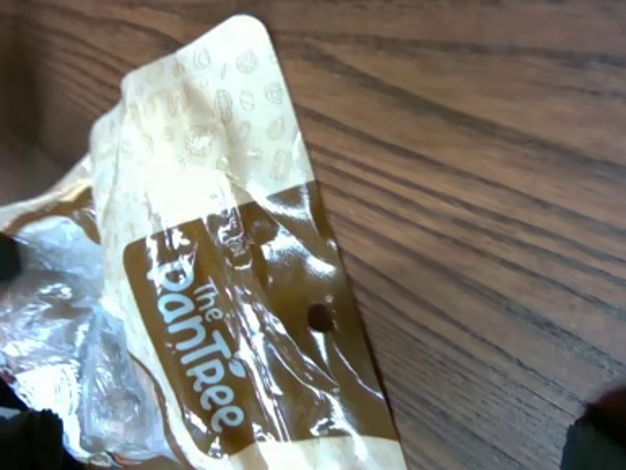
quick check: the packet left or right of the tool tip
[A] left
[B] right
A
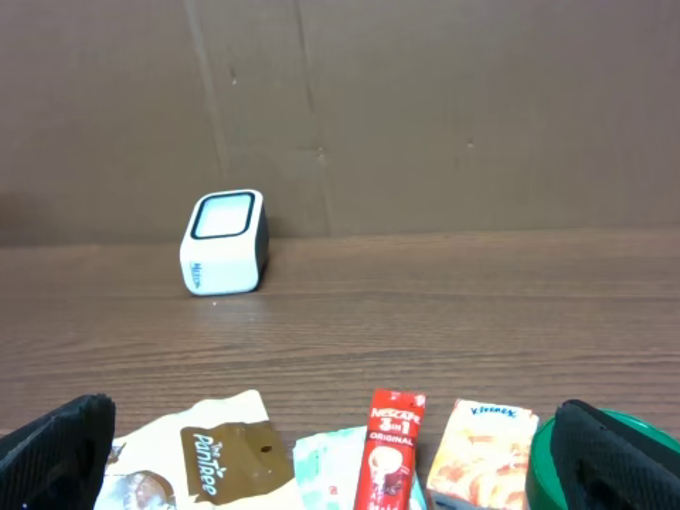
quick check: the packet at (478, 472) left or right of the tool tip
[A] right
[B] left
A
